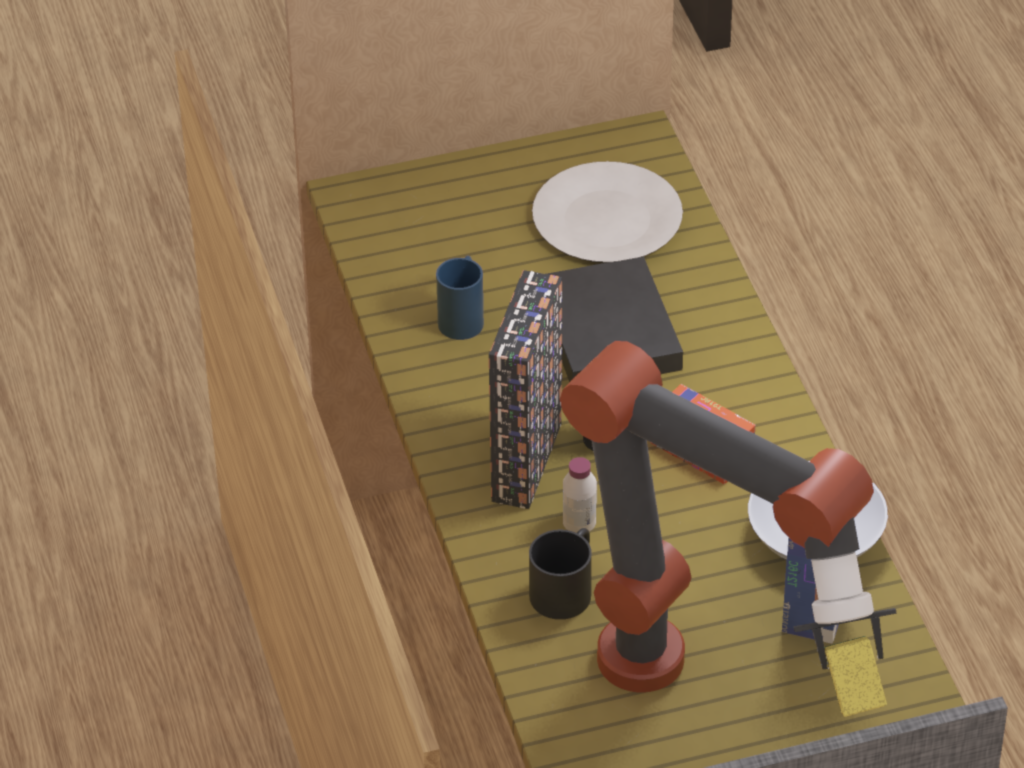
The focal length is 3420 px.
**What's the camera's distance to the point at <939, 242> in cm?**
631

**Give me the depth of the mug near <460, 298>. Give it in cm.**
501

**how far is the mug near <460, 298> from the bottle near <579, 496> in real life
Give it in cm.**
43

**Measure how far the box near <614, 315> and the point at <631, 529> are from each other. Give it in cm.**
70

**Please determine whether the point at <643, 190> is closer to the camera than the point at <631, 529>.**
No

